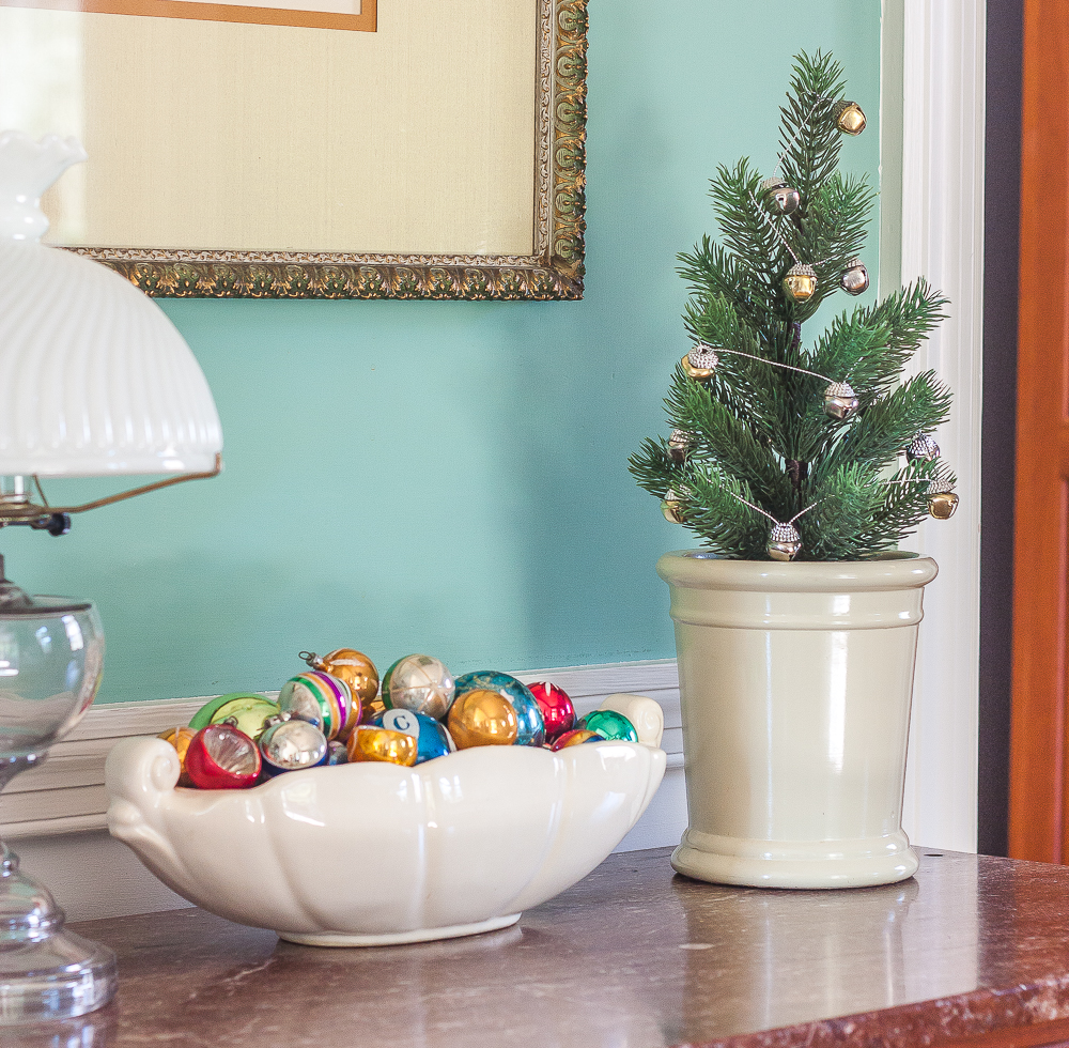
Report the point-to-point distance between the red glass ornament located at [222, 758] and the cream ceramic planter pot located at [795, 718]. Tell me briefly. Around 1.4 ft, point to point.
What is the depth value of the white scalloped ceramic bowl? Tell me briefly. Depth: 4.4 ft.
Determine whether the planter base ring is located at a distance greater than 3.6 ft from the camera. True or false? true
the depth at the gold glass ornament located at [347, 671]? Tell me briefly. It's about 4.8 ft away.
